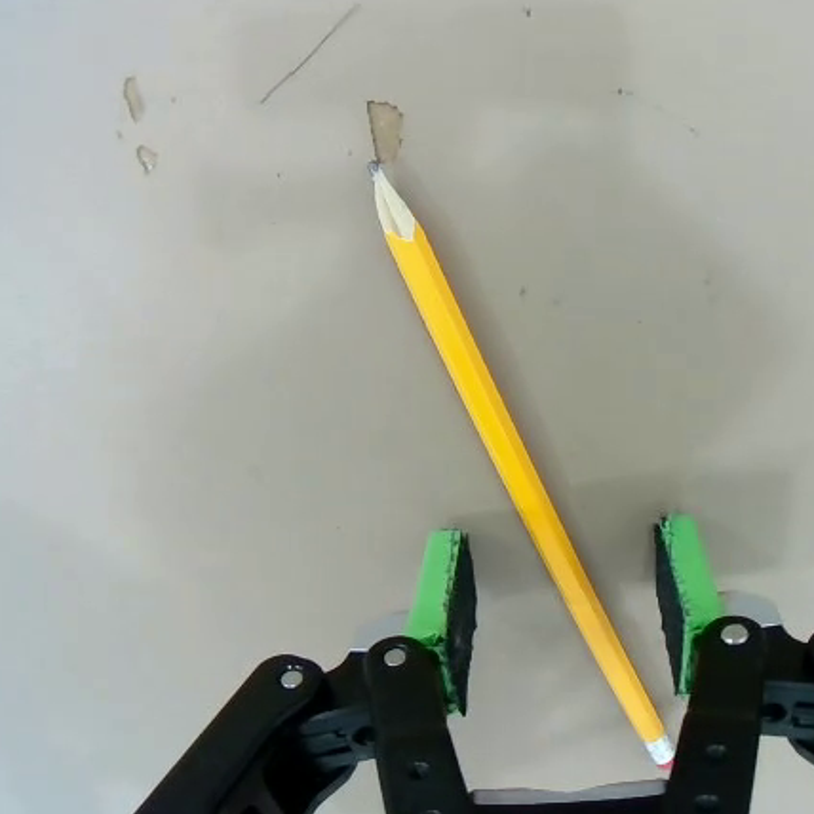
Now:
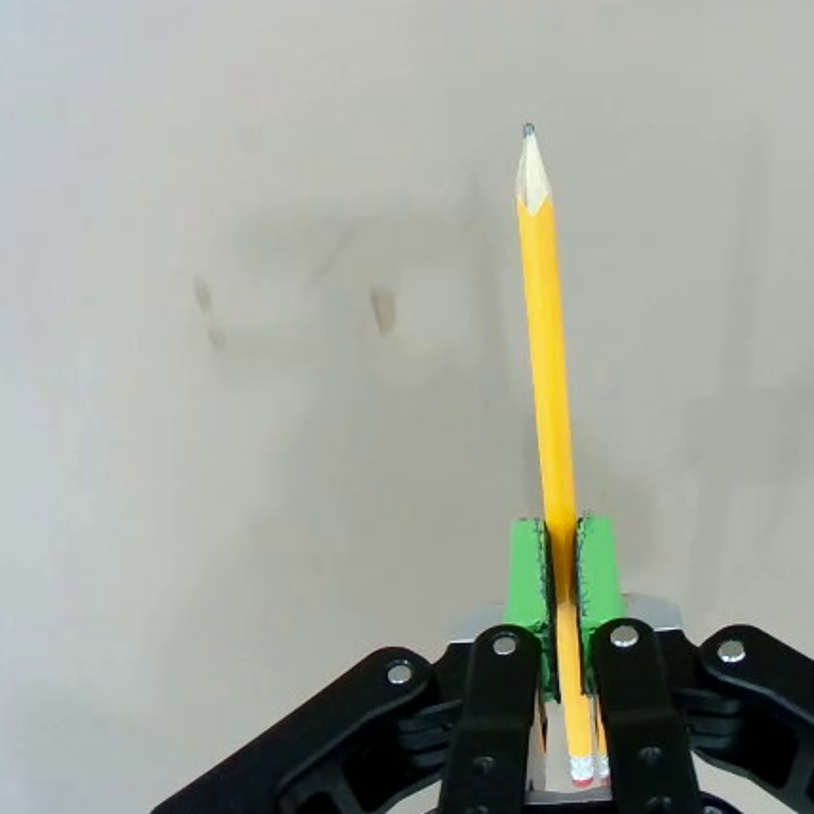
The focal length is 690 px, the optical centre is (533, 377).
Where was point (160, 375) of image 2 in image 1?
[75, 209]
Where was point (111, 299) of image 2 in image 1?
[22, 106]
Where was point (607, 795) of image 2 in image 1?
on the gripper
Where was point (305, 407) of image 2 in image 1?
[259, 266]
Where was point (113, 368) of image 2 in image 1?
[20, 197]
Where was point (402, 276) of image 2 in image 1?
[418, 85]
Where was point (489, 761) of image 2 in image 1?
on the gripper
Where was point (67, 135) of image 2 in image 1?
out of view
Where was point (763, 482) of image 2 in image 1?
out of view
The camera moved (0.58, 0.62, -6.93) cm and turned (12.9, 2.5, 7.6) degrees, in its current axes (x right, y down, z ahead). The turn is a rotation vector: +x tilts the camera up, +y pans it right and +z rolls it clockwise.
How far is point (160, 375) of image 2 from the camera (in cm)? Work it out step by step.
In image 1: (75, 209)
Lens distortion: too large to triangulate
Depth ≈ 20.1 cm
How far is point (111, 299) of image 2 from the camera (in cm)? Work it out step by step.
In image 1: (22, 106)
Lens distortion: too large to triangulate
Depth ≈ 19.6 cm
